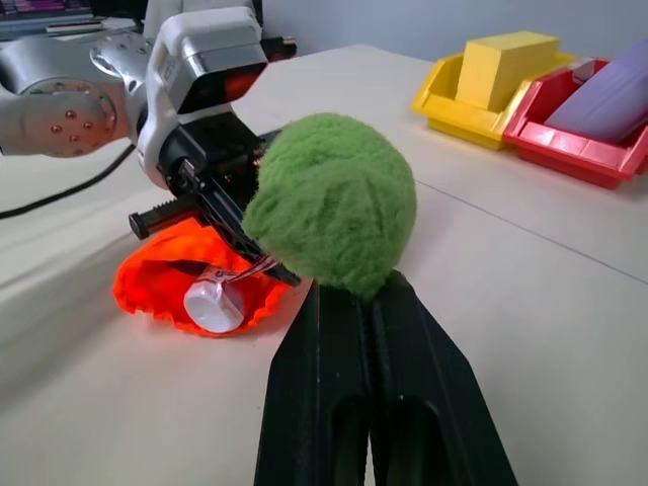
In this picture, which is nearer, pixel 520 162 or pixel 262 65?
pixel 262 65

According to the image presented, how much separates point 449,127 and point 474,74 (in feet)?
0.217

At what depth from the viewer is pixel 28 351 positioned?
241mm

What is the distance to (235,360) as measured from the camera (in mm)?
232

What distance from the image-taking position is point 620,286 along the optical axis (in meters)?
0.266

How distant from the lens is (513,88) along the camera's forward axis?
467mm

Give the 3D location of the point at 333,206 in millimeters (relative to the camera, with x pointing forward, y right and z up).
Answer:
(73, 3, 7)

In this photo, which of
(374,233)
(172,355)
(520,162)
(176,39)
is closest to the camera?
(374,233)

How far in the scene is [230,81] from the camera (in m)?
0.192

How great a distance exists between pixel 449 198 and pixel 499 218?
0.153ft

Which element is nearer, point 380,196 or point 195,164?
point 380,196

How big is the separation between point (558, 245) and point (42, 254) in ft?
1.308

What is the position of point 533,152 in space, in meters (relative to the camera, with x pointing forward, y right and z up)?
(0.412, 0.221, 0.093)

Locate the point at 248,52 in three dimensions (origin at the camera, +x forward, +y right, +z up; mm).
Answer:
(184, -33, 88)

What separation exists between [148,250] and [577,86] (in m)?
0.520

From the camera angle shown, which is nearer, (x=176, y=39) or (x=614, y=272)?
(x=176, y=39)

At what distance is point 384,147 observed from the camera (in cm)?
8.7

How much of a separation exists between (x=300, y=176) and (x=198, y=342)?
0.634 feet

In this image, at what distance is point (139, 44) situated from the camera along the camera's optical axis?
24.8 centimetres

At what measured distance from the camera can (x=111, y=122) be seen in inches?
9.49

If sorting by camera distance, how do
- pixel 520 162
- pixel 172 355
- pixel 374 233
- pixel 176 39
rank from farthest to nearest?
pixel 520 162 > pixel 172 355 > pixel 176 39 > pixel 374 233

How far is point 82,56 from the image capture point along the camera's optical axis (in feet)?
0.751

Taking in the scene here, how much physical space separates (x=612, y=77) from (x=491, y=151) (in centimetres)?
12.0
